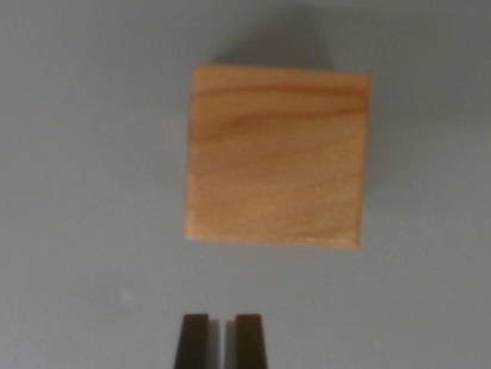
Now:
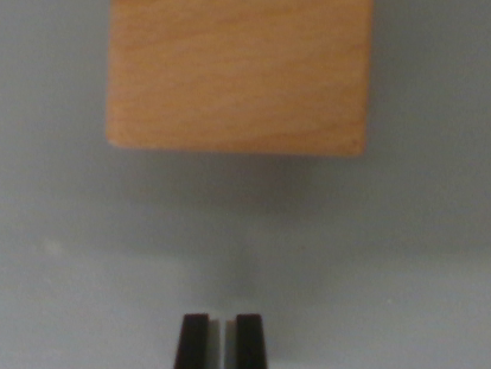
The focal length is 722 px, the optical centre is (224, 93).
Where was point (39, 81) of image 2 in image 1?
[120, 174]
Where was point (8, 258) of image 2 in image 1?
[94, 305]
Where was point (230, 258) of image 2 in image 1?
[258, 308]
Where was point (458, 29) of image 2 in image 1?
[429, 140]
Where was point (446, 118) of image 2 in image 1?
[419, 206]
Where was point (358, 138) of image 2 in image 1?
[354, 237]
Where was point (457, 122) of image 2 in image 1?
[427, 210]
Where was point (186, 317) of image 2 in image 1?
on the gripper
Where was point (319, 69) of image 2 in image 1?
[329, 190]
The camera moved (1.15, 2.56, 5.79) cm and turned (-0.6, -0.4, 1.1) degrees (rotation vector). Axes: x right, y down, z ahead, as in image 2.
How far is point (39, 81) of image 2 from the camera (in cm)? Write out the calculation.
Match in image 1: (120, 174)
Lens distortion: small
Corrected for the turn = (120, 174) rotated by (0.6, 0.4, -1.1) degrees = (127, 168)
Parallax in x = 127 − 39 = 88 px
Pixels from centre = 127 − 224 = -97 px
Depth = (focal length × move right − pixels from centre × move ahead) / parallax = (722 × 1.15 − (-97) × 5.79) / 88 = (830.3 − (-561.63)) / 88 = 1391.93 / 88 = 15.8 cm
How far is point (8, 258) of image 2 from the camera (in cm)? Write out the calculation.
Match in image 1: (94, 305)
Lens distortion: small
Corrected for the turn = (94, 305) rotated by (0.6, 0.4, -1.1) degrees = (104, 299)
Parallax in x = 104 − 8 = 96 px
Pixels from centre = 104 − 224 = -120 px
Depth = (focal length × move right − pixels from centre × move ahead) / parallax = (722 × 1.15 − (-120) × 5.79) / 96 = (830.3 − (-694.8)) / 96 = 1525.1 / 96 = 15.9 cm
